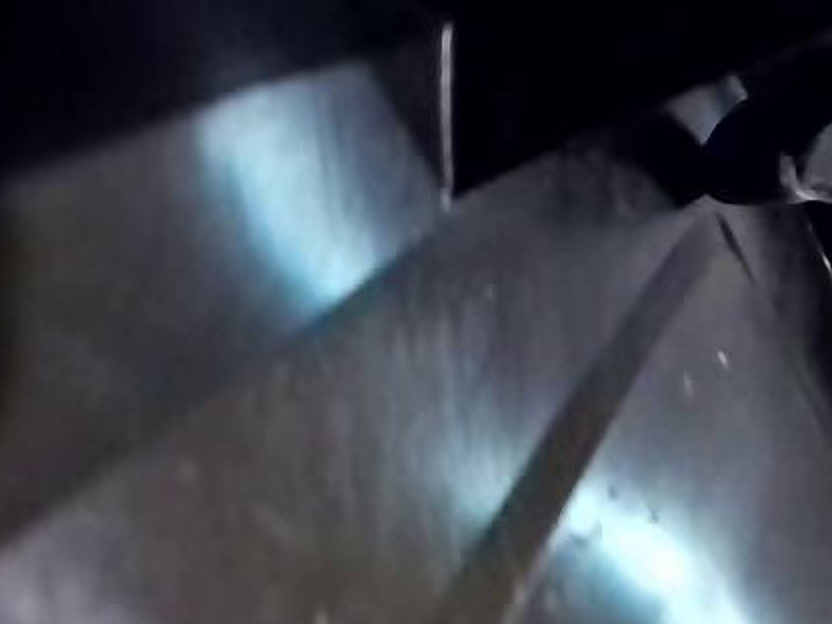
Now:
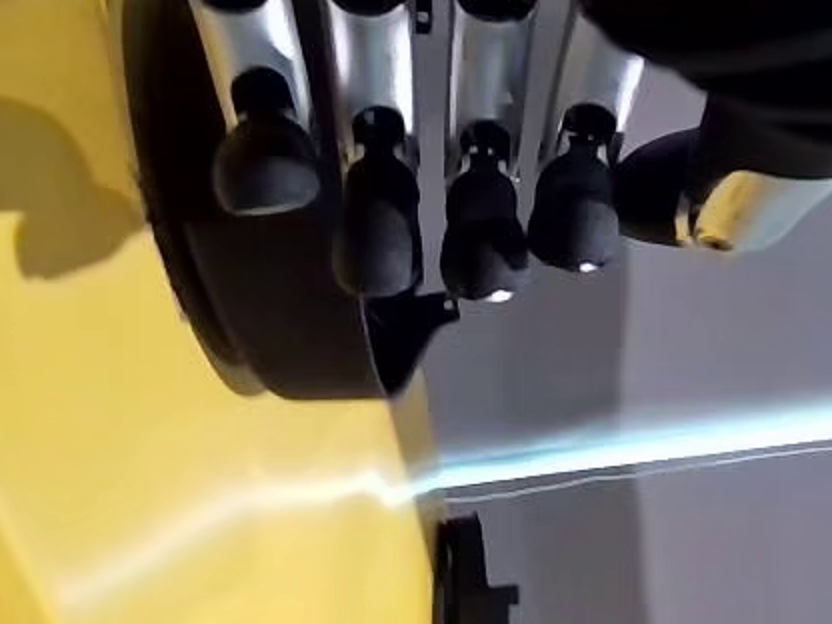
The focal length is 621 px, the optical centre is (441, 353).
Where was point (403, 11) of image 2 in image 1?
moved
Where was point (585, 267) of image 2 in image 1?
moved
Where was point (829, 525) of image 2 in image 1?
out of view
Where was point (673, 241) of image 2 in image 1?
on the gripper
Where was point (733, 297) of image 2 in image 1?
out of view
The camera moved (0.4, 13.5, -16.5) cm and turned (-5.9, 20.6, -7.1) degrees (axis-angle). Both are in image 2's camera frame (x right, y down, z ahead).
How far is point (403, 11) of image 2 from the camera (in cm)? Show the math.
Same point in image 1: it moved, so can't triangulate
Depth ~ 9.9 cm
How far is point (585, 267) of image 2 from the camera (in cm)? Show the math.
Same point in image 1: it moved, so can't triangulate
Depth ~ 11.0 cm
